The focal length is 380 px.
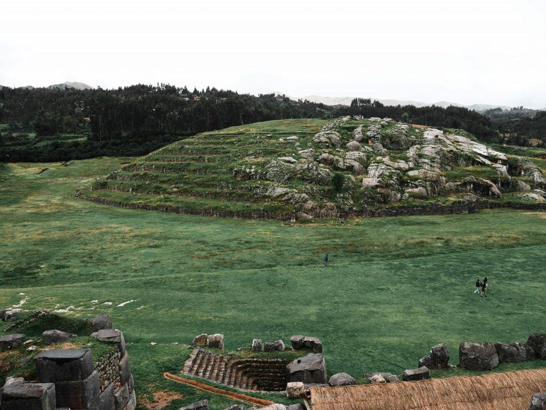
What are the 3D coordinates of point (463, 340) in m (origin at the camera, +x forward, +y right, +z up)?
(22.33, 11.26, -8.03)

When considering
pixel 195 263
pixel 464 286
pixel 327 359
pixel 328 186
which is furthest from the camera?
pixel 328 186

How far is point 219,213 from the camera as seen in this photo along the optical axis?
6294 cm

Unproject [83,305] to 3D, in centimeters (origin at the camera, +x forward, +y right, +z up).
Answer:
(2731, -1369, -724)

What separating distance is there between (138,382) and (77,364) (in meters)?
5.25

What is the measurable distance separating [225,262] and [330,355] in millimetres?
20255

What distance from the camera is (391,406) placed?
13578 mm

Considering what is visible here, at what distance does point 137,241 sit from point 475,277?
37.0m

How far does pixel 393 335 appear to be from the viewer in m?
23.0

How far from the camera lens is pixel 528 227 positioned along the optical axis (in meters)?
52.2

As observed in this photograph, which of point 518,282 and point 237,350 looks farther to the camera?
point 518,282

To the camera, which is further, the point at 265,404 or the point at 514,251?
the point at 514,251

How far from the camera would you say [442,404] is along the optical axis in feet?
44.9

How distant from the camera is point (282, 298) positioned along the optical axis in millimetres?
29375

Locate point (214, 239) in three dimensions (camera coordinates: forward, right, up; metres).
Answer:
(47.88, -7.39, -4.39)

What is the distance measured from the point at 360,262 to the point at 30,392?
1254 inches

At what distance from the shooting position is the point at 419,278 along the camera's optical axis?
33.8 m

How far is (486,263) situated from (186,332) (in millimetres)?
30121

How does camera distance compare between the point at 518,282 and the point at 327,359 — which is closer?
the point at 327,359

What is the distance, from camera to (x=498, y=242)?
4450 cm

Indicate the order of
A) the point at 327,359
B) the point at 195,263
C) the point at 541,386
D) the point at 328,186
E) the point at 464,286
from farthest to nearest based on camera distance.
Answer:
the point at 328,186, the point at 195,263, the point at 464,286, the point at 327,359, the point at 541,386

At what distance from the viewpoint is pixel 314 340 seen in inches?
789

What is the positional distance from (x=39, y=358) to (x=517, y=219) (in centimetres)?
6510
